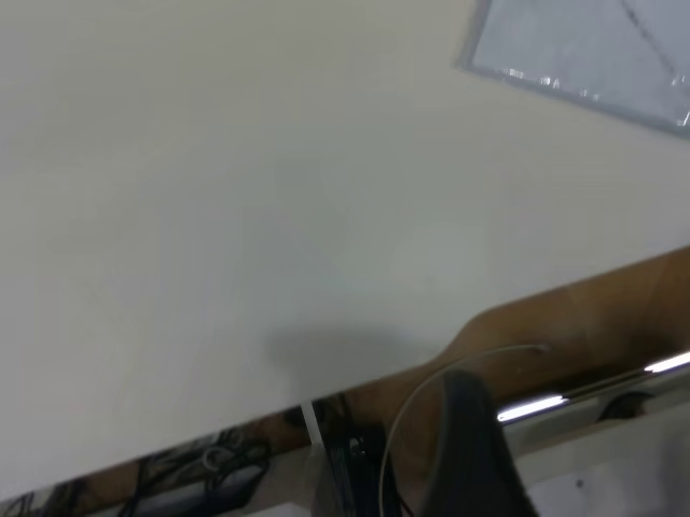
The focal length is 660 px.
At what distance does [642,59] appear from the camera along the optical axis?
1.661 feet

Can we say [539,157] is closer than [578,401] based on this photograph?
Yes

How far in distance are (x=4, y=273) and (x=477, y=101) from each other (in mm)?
387

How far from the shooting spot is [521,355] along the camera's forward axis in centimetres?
126.6

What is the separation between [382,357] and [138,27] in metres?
0.32

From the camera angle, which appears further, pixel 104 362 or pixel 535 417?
pixel 535 417

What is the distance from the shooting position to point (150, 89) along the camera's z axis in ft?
1.71

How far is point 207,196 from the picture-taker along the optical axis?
51.3 cm

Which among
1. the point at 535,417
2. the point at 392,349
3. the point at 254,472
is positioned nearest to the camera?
the point at 392,349

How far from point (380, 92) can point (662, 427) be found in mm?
507

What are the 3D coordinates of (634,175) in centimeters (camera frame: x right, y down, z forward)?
(21.3, -6.9, 50.3)

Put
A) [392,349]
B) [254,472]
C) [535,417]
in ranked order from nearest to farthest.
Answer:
[392,349] → [535,417] → [254,472]

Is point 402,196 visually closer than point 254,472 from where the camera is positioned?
Yes

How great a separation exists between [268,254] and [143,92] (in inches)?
6.37

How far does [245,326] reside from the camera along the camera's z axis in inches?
19.84

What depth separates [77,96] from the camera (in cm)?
52.1

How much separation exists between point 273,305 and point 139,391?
0.392ft

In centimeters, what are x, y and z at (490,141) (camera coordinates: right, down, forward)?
(10.6, -9.6, 51.0)

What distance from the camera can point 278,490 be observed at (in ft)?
3.72

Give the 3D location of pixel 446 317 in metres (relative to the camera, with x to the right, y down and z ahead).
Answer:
(0.071, 0.039, 0.499)

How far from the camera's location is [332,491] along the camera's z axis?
4.193 ft

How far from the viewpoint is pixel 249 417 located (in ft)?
1.63

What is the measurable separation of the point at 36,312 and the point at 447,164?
33.5 cm
